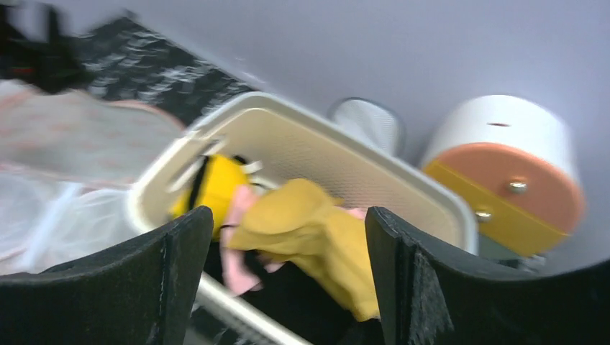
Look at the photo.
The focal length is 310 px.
Input: Advance the TCP 0.4 m along its approach direction: would it remain short of the white perforated plastic basket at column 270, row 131? True or false?
Output: False.
Input: From the wrist camera, does the white perforated plastic basket show up left or right of the gripper?
Output: Left.
